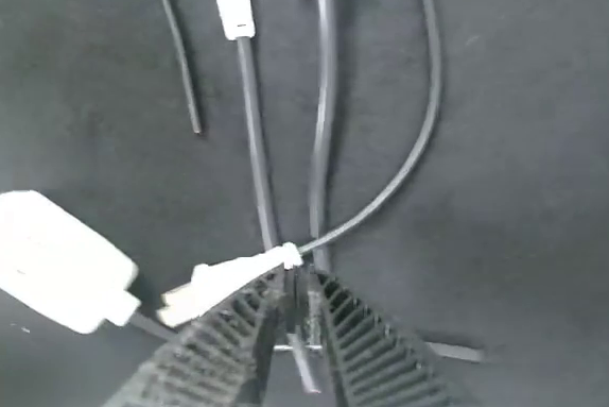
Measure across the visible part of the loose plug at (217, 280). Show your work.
Physical span ~ 5.9 cm
Opposite edges: (156, 312), (292, 243)
Apparent span = sqrt((292 - 156)**2 + (312 - 243)**2) = 153 px
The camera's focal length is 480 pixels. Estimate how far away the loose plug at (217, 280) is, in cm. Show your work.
Depth = focal length * physical span / apparent span = 480 * 5.9 / 153 = 18.5 cm
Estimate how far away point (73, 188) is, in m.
0.182
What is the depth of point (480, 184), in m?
0.174
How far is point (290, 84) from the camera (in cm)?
17.4
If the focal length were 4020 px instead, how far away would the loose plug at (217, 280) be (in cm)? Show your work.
Depth = focal length * physical span / apparent span = 4020 * 5.9 / 153 = 155.0 cm
